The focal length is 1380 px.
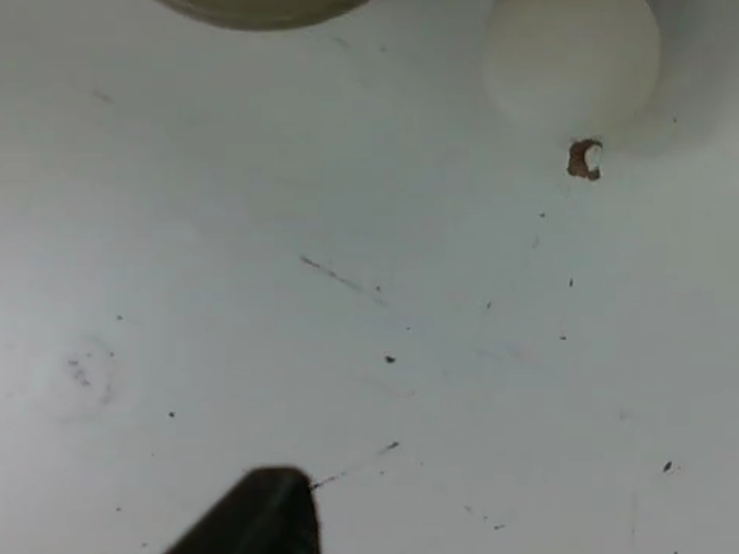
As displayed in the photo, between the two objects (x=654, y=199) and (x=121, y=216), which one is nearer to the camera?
(x=654, y=199)

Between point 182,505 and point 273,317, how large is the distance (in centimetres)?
4.7

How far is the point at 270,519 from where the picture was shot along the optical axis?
4.20 inches

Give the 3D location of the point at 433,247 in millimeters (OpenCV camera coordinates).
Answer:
(15, -7, 323)

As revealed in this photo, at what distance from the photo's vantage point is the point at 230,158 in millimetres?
337

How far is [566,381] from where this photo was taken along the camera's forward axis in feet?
1.02

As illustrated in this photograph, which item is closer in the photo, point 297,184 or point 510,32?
point 510,32

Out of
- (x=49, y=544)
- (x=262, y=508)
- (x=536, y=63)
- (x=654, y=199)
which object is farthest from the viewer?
(x=49, y=544)

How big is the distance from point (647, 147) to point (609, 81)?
32mm

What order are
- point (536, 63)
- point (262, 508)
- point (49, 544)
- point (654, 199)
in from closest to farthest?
point (262, 508) < point (536, 63) < point (654, 199) < point (49, 544)

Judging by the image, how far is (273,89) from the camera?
13.26 inches

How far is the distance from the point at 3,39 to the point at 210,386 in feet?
0.33

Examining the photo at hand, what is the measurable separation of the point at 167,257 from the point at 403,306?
5.7 centimetres

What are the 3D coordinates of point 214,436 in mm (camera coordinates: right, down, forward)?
(-35, 36, 328)

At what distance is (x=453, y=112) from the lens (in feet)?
1.07

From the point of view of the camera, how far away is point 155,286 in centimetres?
33.6

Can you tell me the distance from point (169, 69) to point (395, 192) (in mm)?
64

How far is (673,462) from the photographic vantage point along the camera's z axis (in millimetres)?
304

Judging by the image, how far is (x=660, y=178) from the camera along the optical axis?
12.32 inches

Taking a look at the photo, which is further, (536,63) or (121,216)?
(121,216)

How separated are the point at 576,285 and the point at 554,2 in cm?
6.6

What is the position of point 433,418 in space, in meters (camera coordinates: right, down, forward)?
(0.015, 0.032, 0.317)

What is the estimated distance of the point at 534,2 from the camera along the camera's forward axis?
288mm
